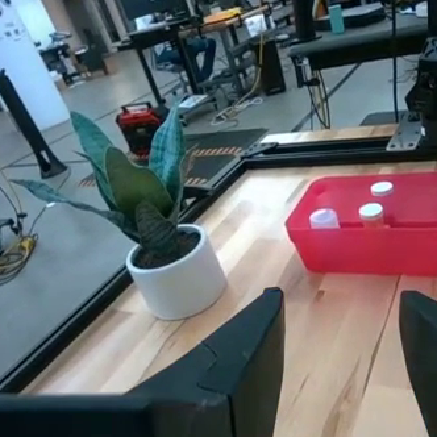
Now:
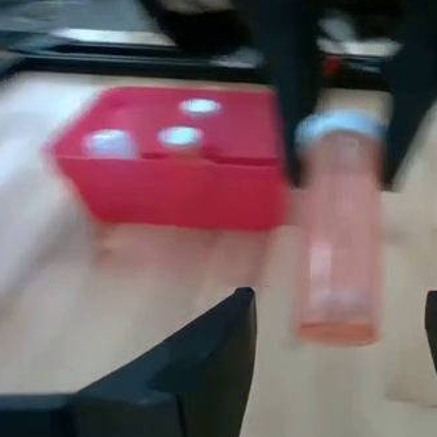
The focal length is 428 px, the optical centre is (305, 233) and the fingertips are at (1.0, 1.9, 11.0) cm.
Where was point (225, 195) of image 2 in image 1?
[405, 250]
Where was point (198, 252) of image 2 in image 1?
[385, 292]
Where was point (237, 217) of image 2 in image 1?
[413, 267]
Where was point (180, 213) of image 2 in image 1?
[371, 265]
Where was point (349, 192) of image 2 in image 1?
out of view
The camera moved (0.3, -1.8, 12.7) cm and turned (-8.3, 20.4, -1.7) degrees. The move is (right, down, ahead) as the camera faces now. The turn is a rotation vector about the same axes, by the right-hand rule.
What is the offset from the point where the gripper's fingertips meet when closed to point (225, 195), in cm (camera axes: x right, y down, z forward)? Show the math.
In image 1: (405, 250)
Lens distortion: small
Without the rotation = (405, 250) rotated by (8.3, -20.4, 1.7) degrees = (251, 188)
Shift in x = 251 - 225 = 26 px
Pixels from centre = 251 - 305 = -54 px
Depth = (focal length * move right - pixels from centre * move ahead) / shift = (428 * 0.3 - (-54) * 12.7) / 26 = (128.4 - (-685.8)) / 26 = 814.2 / 26 = 31.3 cm
Right of the camera = (x - centre x) * depth / focal length = (225 - 305) * 31.3 / 428 = -5.9 cm
Down from the camera = (y - centre y) * depth / focal length = (195 - 233) * 31.3 / 428 = -2.8 cm
From the fingertips = (right, down, depth) - fingertips = (-5.9, -2.8, 31.3) - (1.0, 1.9, 11.0) = (-6.9, -4.7, 20.3) cm
If I closed now, would that point be between the fingertips? no
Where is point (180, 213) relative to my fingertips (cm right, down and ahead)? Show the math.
In image 1: (371, 265)
Lens distortion: small
Without the rotation = (371, 265) rotated by (8.3, -20.4, 1.7) degrees = (217, 202)
Shift in x = 217 - 180 = 37 px
Pixels from centre = 217 - 305 = -88 px
Depth = (focal length * move right - pixels from centre * move ahead) / shift = (428 * 0.3 - (-88) * 12.7) / 37 = (128.4 - (-1117.6)) / 37 = 1246 / 37 = 33.7 cm
Right of the camera = (x - centre x) * depth / focal length = (180 - 305) * 33.7 / 428 = -9.8 cm
Down from the camera = (y - centre y) * depth / focal length = (213 - 233) * 33.7 / 428 = -1.6 cm
From the fingertips = (right, down, depth) - fingertips = (-9.8, -1.6, 33.7) - (1.0, 1.9, 11.0) = (-10.8, -3.5, 22.7) cm
If I closed now, would that point be between the fingertips? no
